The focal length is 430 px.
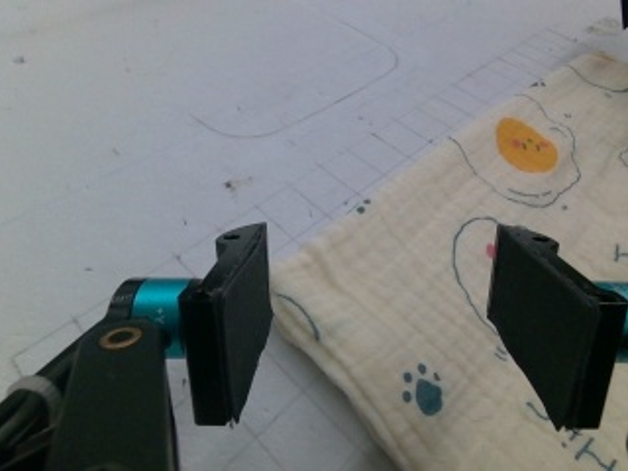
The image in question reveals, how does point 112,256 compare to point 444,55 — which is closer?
point 112,256

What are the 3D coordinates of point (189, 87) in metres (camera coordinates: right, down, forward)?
(-0.070, -0.083, 0.242)

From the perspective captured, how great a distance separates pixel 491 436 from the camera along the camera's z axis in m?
0.13

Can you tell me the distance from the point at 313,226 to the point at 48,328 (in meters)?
0.10

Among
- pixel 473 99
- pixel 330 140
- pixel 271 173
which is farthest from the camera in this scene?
pixel 473 99

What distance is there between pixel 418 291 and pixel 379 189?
4.9 centimetres

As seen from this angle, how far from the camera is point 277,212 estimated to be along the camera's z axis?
0.603 feet

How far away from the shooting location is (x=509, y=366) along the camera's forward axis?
0.468 feet

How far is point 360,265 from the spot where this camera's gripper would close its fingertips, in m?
0.05

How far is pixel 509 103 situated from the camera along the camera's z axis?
0.769 ft

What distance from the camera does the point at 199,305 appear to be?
71 mm

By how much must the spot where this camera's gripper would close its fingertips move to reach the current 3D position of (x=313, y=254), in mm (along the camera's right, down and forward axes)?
(-17, 1, 45)

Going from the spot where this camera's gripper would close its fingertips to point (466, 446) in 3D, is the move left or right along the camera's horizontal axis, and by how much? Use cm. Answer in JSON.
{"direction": "right", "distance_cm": 2.9}

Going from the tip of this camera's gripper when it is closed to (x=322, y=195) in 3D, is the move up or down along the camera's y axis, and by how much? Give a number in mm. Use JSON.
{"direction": "up", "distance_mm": 24}

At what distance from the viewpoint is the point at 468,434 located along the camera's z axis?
0.13 m

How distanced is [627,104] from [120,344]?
0.30m

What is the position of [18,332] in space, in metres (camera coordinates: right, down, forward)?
(-0.095, 0.031, 0.141)

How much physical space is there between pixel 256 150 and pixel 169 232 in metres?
0.06

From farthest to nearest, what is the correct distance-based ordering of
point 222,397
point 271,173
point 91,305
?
point 271,173
point 91,305
point 222,397

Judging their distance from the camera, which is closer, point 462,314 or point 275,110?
point 462,314

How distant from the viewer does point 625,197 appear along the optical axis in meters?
0.20

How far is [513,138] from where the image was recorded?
0.713 feet

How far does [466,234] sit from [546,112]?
112mm

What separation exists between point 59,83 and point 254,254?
0.21 metres

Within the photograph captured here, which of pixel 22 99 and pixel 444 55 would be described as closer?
pixel 22 99

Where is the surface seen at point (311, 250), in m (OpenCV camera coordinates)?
(-0.001, 0.005, 0.158)

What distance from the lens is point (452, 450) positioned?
124 mm
